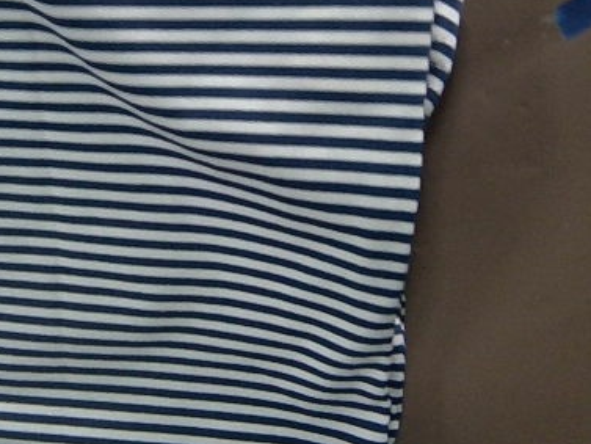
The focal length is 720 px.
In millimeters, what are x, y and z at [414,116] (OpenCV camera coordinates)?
(35, -31, 219)

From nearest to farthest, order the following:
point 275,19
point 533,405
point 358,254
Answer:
point 275,19, point 358,254, point 533,405

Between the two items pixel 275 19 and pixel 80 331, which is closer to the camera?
pixel 275 19

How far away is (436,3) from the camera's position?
209 millimetres

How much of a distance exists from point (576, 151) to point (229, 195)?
10.5 cm

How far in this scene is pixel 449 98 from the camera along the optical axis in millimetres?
219

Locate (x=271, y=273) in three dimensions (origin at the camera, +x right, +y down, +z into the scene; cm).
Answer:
(-0.8, 1.7, 23.9)

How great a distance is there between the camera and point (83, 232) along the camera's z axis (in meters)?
0.238

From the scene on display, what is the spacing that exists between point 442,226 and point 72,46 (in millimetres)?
128

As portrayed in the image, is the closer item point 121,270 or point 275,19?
point 275,19

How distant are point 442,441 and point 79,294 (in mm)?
134

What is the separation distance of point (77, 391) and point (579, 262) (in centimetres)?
17.3

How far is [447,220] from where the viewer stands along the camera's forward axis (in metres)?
0.232

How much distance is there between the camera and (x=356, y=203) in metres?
0.228

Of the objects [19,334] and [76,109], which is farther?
[19,334]

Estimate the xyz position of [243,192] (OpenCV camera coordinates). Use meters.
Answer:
(-0.016, -0.009, 0.231)

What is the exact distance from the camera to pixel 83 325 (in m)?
0.249

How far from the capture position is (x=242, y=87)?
0.218 meters

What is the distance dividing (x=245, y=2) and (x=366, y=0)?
3.5cm

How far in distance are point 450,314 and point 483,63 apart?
8.1cm

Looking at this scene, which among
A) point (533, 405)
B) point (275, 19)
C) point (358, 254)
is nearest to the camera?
point (275, 19)

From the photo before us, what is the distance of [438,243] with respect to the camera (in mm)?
235

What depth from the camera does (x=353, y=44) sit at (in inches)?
8.40
